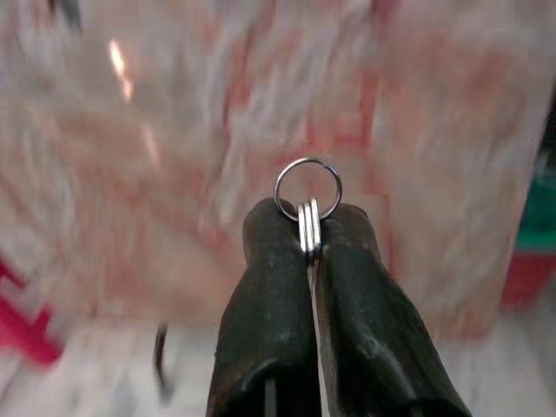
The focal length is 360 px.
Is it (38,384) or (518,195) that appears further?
(38,384)

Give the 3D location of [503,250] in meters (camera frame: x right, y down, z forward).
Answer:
(0.281, 0.053, 0.439)

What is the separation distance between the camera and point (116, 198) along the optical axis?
0.52 meters

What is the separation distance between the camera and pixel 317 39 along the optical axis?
330 mm

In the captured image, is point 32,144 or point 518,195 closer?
point 518,195

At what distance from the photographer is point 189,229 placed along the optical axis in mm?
527

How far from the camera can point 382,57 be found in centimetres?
32.8

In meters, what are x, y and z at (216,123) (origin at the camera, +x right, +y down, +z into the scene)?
(-0.074, -0.098, 0.407)

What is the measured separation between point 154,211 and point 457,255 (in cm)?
42.8

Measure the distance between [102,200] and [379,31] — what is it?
0.44 metres

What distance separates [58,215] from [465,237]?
24.32 inches

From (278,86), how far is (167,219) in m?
0.27

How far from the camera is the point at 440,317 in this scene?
0.54 meters

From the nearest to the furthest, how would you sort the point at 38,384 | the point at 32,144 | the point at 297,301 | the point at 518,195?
the point at 297,301 → the point at 518,195 → the point at 32,144 → the point at 38,384

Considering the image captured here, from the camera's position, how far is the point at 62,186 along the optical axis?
1.747 feet

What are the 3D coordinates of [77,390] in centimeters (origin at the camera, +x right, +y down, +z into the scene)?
(-52.9, 47.5, 90.9)

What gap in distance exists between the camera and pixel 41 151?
0.50 meters

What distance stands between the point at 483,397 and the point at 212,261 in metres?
0.71

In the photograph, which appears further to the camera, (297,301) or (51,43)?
(51,43)

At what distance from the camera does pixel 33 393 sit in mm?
928

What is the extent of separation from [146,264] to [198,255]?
11.4cm

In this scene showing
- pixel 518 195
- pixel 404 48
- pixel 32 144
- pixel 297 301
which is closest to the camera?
pixel 297 301

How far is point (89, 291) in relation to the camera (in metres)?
0.71
